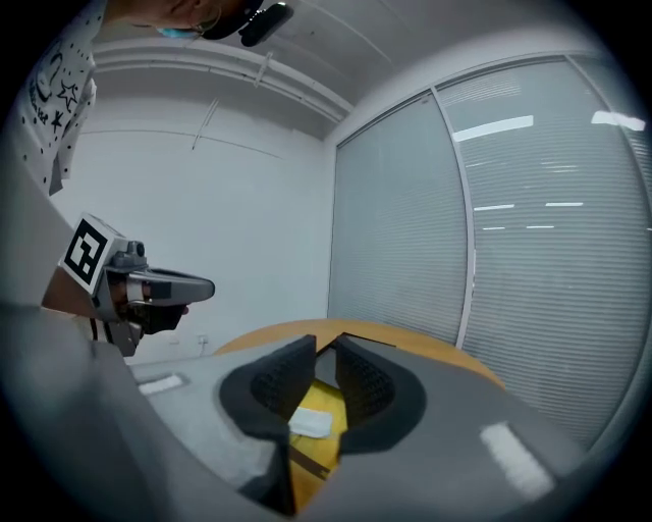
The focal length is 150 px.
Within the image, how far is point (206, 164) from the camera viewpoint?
102.8 centimetres

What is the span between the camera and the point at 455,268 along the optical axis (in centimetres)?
65.5

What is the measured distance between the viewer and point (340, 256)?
4.502ft

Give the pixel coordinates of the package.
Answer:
(312, 420)

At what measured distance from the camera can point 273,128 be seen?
1375 mm

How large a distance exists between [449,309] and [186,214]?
190.4 cm

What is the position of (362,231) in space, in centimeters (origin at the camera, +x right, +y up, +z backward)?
(27.4, 21.9, -119.5)

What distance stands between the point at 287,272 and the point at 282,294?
8.20 inches

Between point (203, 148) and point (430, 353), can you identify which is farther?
point (203, 148)

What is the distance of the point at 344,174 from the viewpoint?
1.400 m

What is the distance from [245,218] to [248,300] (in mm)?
713

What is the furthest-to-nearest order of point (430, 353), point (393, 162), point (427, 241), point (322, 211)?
point (322, 211) > point (393, 162) > point (427, 241) > point (430, 353)

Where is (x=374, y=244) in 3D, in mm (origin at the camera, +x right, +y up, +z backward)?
(341, 112, -1091)

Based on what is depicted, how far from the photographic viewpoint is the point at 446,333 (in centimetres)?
64.8

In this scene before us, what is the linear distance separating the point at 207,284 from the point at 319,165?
1.921 meters

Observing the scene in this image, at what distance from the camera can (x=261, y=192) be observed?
1.317 metres

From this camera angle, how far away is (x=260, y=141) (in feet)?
4.265

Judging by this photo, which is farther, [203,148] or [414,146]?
[203,148]
